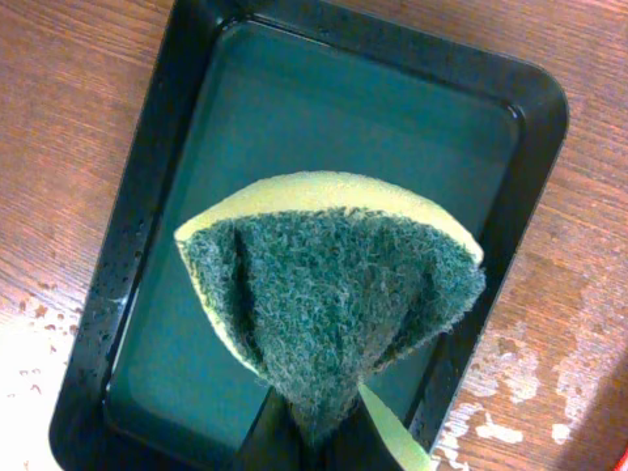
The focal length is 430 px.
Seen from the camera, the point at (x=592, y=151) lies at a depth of 221 mm.
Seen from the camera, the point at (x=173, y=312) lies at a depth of 255 mm.
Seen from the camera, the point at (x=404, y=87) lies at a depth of 228 mm.
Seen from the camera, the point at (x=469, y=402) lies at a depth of 238 mm.
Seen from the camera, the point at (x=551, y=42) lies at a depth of 221 mm.
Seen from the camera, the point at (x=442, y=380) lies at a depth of 214 mm.
